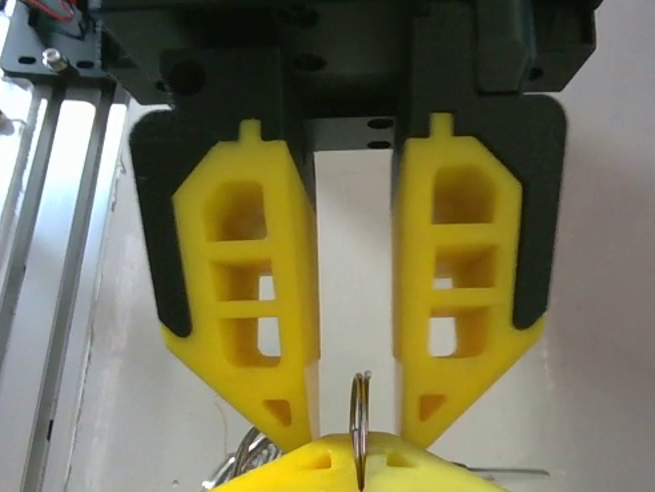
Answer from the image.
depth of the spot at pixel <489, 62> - 9 centimetres
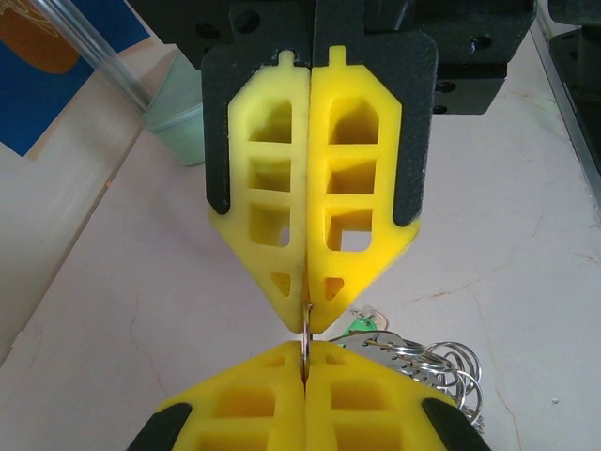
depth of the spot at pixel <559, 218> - 29 centimetres
